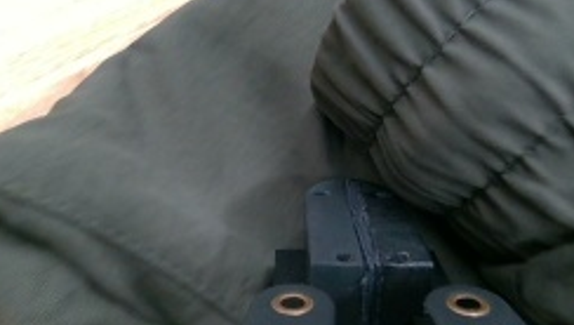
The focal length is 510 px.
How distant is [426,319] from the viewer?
0.219 ft

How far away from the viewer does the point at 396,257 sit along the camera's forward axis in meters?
0.078

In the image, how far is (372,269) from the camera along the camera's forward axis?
0.077 meters

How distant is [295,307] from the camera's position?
0.071 meters

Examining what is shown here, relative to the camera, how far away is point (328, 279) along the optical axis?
0.078m

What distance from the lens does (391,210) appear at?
9.4 cm
